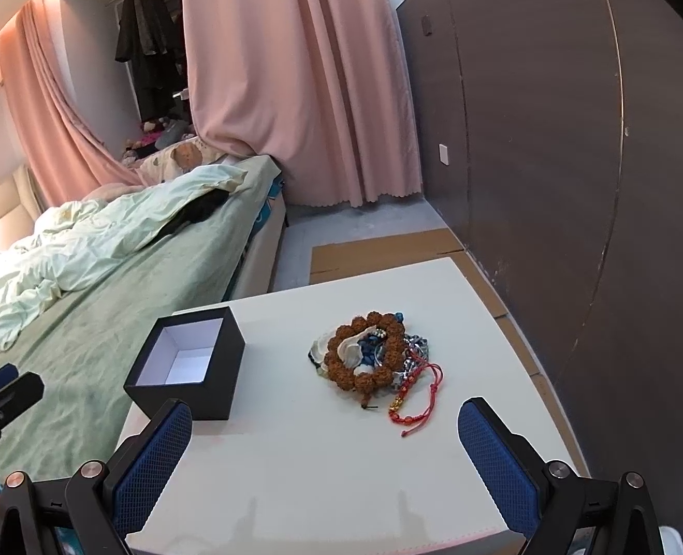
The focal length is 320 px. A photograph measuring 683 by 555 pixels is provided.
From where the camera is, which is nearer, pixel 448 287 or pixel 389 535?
pixel 389 535

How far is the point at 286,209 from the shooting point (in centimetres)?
185.6

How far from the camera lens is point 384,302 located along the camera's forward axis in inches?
15.36

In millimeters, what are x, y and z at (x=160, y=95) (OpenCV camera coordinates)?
(-1251, -1353, 1737)

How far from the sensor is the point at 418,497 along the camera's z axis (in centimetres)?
18.7

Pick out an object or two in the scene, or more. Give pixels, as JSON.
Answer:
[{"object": "red cord bracelet", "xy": [415, 394]}, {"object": "brown bead bracelet", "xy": [363, 358]}]

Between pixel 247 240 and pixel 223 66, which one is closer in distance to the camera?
pixel 247 240

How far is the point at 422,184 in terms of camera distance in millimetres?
1790

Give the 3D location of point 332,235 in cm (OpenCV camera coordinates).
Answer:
(-4.3, -21.4, 160.8)

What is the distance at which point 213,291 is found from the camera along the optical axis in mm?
637

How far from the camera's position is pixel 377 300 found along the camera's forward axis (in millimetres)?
396

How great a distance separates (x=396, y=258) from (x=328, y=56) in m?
1.059

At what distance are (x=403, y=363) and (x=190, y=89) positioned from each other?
1.719 metres

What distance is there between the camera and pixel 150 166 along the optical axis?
64.75 inches

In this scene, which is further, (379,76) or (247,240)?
(379,76)

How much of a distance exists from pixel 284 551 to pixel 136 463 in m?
0.179

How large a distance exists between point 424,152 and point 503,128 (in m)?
0.890

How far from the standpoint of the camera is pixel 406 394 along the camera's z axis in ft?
0.891
